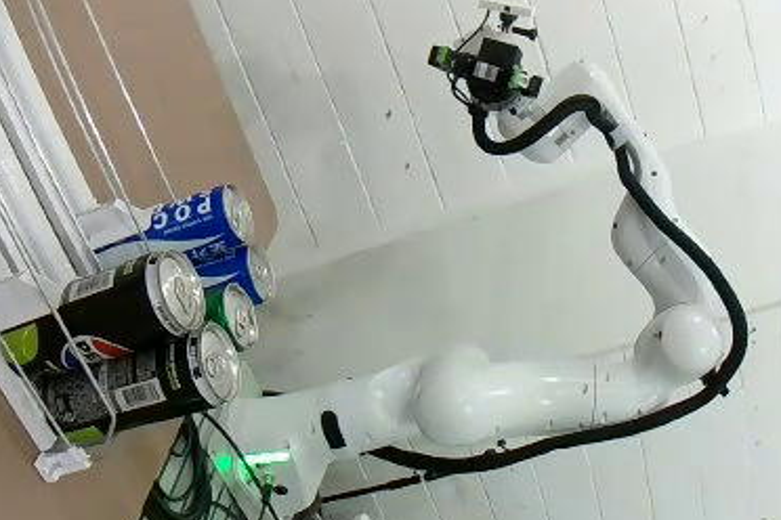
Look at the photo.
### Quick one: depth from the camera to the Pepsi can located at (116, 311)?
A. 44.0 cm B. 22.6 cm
A

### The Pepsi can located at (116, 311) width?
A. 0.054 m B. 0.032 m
A

